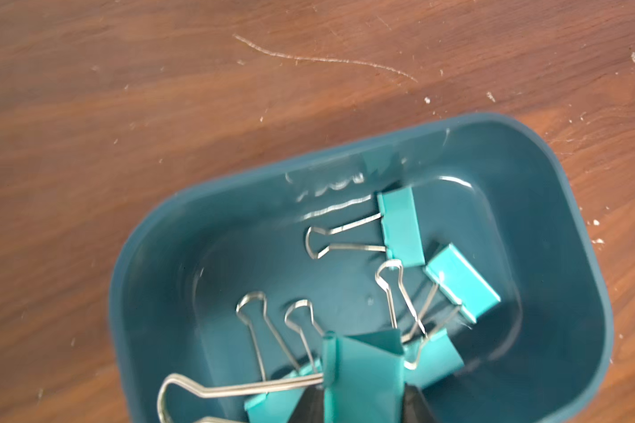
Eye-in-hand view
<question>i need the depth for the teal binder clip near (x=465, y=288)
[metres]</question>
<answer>Somewhere near 0.216 m.</answer>
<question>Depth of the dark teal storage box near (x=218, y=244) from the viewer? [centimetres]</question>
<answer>Its depth is about 19.5 cm.</answer>
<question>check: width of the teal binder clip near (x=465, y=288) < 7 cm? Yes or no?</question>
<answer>yes</answer>
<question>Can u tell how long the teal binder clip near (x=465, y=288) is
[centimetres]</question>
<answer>Estimated 5.3 cm.</answer>
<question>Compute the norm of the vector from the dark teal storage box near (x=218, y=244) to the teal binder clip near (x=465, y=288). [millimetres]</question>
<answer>Around 172 mm.</answer>
